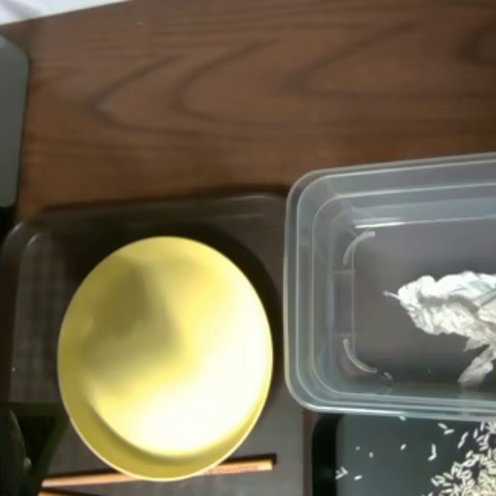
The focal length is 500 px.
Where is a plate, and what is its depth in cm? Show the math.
Position in the image: (164, 345)
Edge pixels: (165, 238), (165, 479)
Size in the image = 479 - 238 = 241 px
Physical size ≈ 18.7 cm
Depth = focal length × physical size / size in the image = 500 × 18.7 / 241 = 38.8 cm
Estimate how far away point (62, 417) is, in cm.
33.9
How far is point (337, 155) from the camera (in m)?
0.385
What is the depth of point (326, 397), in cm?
26.6
